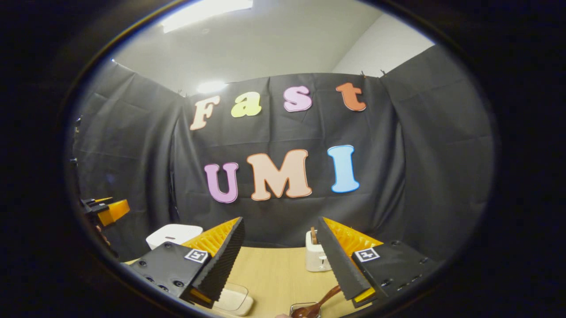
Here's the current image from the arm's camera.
### how far is pixel x=201, y=148 from pixel x=302, y=123 in real life
Give it in mm.
Just about 713mm.

### What's nearer the camera in this picture, the white holder at x=316, y=255 or pixel x=341, y=222?
Closer: the white holder at x=316, y=255

### Roughly how far is pixel x=341, y=222 from the white holder at x=316, y=255 in the actual scene? Give it in mm.
About 379mm apart.

